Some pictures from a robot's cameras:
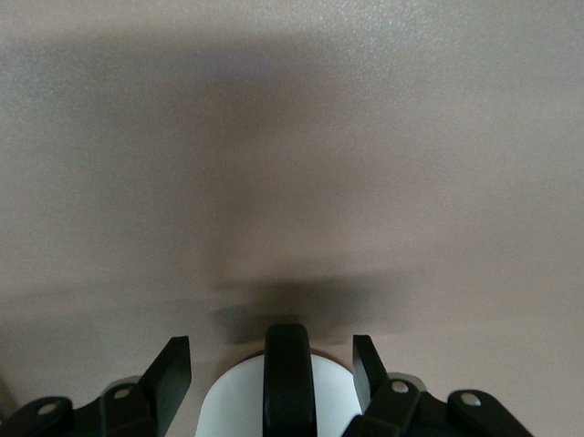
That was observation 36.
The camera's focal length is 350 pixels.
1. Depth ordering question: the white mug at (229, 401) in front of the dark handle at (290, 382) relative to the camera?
No.
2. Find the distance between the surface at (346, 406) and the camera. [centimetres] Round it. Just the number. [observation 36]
15
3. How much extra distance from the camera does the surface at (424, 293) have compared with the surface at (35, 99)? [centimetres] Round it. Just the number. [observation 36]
4
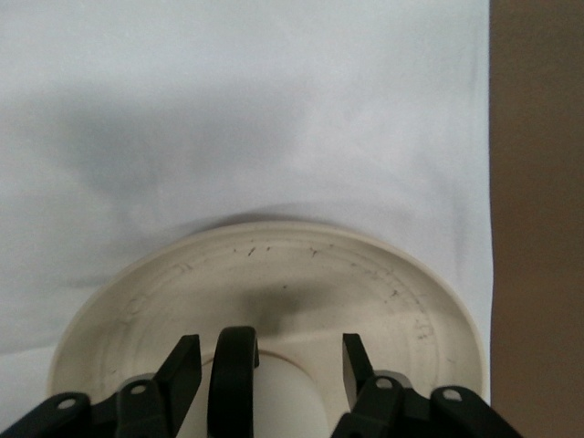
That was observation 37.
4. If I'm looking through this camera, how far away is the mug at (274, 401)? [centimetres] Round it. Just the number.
18
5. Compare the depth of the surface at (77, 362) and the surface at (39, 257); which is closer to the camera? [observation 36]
surface at (39, 257)
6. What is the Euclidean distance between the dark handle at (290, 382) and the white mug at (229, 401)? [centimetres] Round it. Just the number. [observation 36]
5
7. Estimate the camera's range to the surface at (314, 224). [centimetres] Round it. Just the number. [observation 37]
17
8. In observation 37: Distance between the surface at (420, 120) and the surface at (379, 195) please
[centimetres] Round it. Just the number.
4
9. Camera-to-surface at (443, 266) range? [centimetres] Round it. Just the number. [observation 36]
16
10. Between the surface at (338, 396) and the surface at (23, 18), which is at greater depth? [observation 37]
surface at (338, 396)
